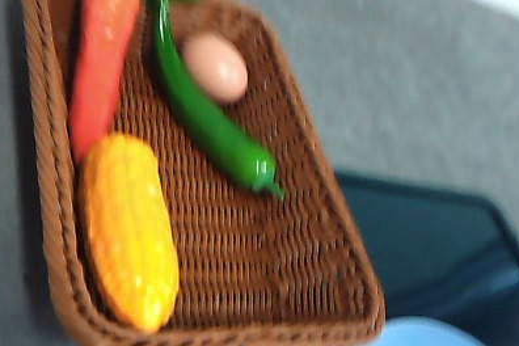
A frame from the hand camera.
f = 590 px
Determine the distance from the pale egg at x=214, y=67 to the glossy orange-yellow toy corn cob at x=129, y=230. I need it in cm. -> 19.6 centimeters
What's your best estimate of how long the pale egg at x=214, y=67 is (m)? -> 0.058 meters
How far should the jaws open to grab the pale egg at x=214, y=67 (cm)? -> 4.0 centimeters
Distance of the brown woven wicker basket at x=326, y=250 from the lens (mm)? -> 390 millimeters
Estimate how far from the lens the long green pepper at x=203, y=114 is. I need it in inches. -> 16.6 inches
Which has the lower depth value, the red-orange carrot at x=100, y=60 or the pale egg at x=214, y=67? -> the red-orange carrot
